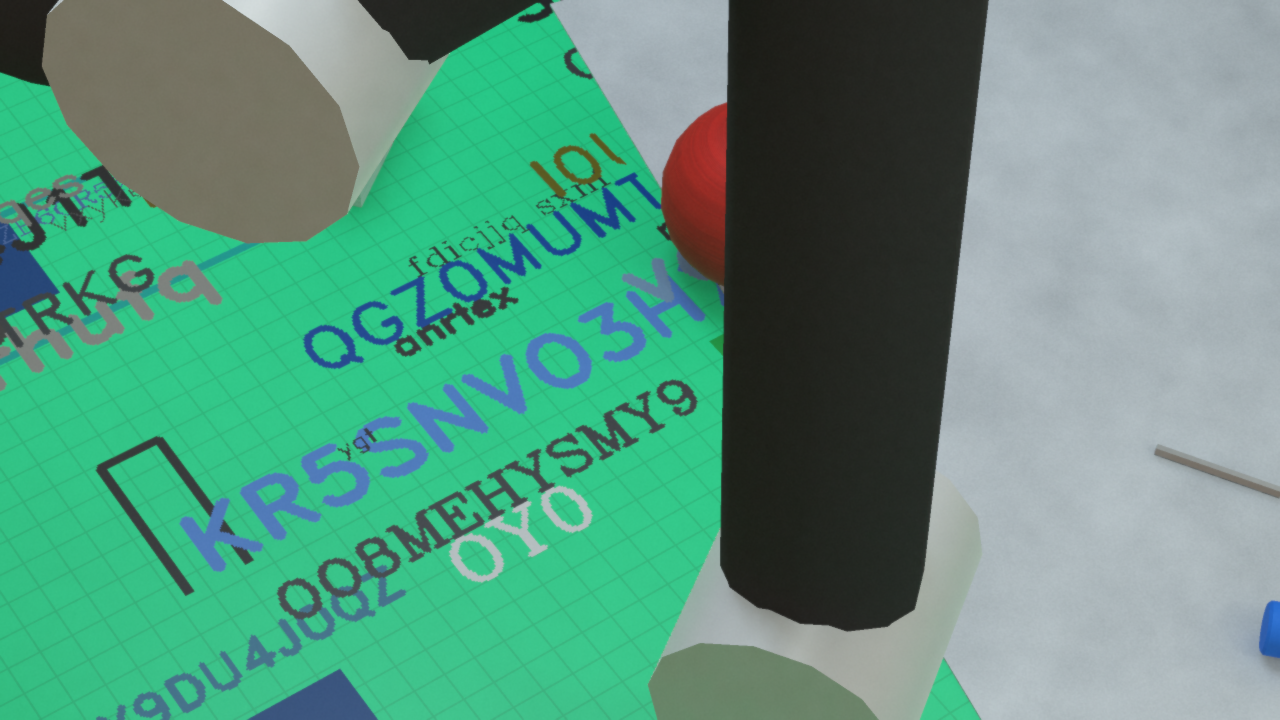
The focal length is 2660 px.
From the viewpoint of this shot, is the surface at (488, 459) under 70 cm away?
Nope

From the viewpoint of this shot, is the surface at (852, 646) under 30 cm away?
Nope

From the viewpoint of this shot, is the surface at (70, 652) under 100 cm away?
Yep

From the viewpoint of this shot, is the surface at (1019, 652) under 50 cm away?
Nope

